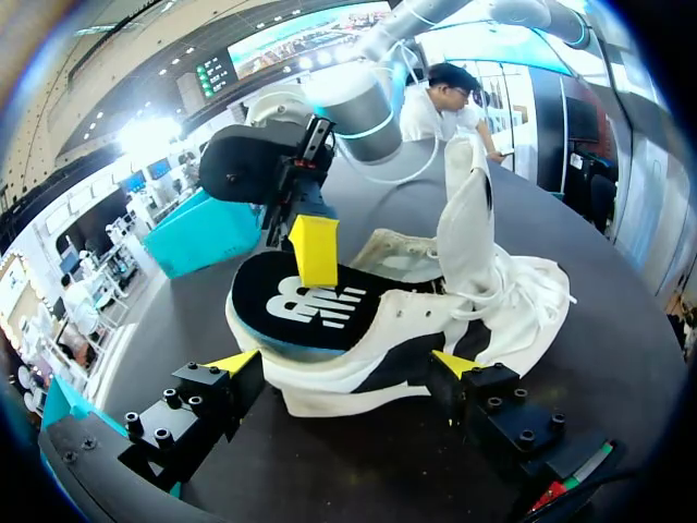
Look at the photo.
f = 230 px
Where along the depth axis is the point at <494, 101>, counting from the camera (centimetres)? About 215 centimetres
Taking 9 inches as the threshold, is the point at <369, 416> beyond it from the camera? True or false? False
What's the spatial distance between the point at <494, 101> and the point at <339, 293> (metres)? About 3.80 metres
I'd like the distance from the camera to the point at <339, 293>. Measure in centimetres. About 14 centimetres
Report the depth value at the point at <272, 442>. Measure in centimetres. About 16 centimetres
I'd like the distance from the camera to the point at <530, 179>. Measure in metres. About 1.39 metres
